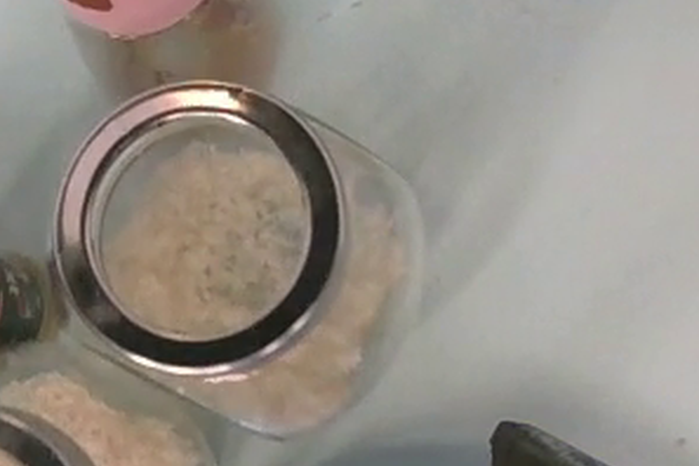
1. Moving the bead jar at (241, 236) which way, left or right, would make it less off-centre in the picture?
right
2. Does a leftward nudge carry the bead jar away from the centre or toward the centre of the image?
away from the centre
